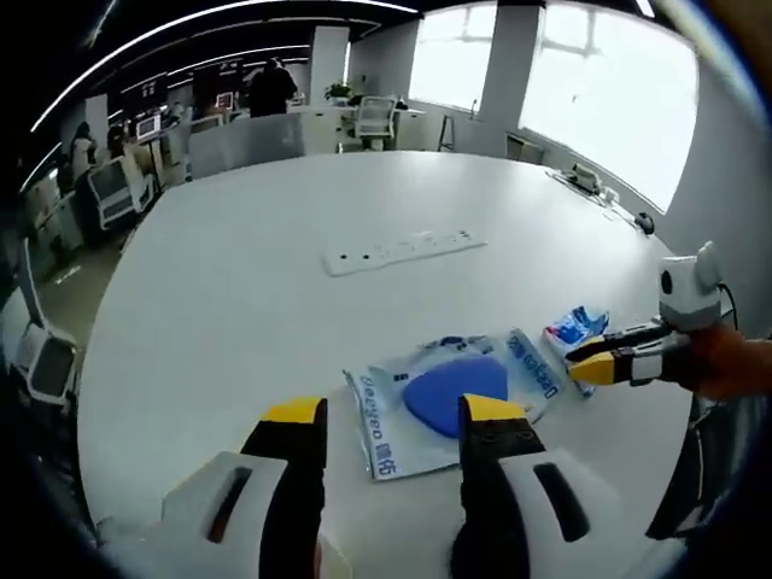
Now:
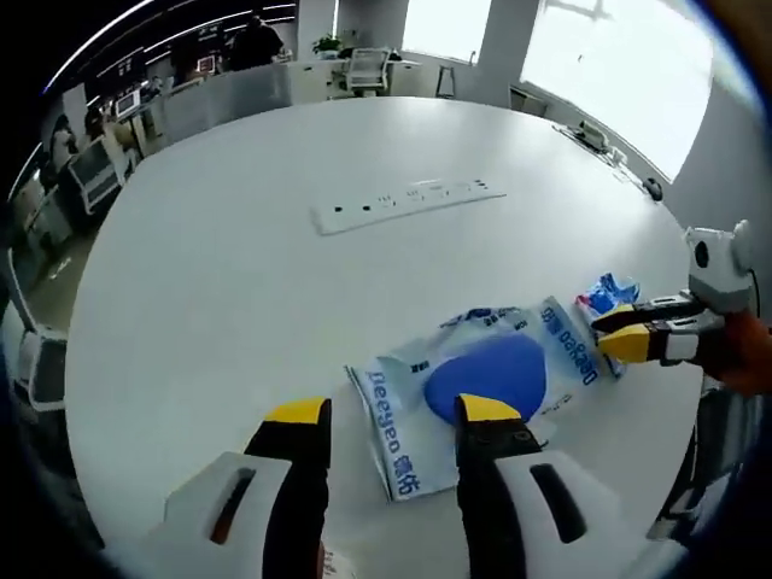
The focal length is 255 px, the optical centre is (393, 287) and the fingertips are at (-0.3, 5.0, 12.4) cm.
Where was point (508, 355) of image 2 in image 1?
[474, 373]
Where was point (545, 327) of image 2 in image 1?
[510, 352]
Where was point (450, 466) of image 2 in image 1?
[429, 457]
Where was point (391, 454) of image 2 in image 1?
[374, 440]
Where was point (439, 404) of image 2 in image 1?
[415, 407]
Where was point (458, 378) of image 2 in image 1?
[431, 388]
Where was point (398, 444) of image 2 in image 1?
[380, 433]
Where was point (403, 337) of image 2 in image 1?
[386, 354]
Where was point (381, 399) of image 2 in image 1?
[369, 398]
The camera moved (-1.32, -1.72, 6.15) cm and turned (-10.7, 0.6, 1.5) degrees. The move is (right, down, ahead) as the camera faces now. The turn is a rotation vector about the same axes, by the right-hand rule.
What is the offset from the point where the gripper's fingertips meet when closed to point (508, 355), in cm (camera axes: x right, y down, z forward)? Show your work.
Same point in image 1: (474, 373)
Lens distortion: too large to triangulate
Depth ≈ 18.6 cm
Right of the camera ≈ 9.3 cm
Down from the camera ≈ 5.5 cm
From the fingertips = (right, down, depth) - fingertips = (9.3, 5.5, 18.6) - (-0.3, 5.0, 12.4) = (9.6, 0.5, 6.2) cm
Between the fingers? no
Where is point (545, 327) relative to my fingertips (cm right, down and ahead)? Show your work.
Same point in image 1: (510, 352)
Lens distortion: too large to triangulate
Depth ≈ 20.8 cm
Right of the camera ≈ 14.4 cm
Down from the camera ≈ 3.8 cm
From the fingertips = (right, down, depth) - fingertips = (14.4, 3.8, 20.8) - (-0.3, 5.0, 12.4) = (14.7, -1.2, 8.4) cm
Between the fingers? no
